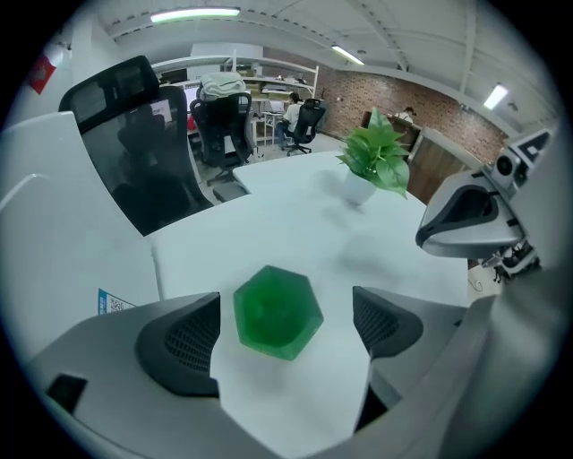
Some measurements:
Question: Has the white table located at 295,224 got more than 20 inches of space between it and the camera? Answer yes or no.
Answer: No.

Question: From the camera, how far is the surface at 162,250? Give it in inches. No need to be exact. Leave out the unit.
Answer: 8

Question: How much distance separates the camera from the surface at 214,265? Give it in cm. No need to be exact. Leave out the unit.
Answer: 20

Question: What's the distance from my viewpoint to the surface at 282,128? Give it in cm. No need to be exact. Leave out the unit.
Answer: 217

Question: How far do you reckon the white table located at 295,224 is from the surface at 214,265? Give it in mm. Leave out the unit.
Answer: 181

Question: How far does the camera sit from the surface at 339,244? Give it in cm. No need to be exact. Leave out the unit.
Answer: 28

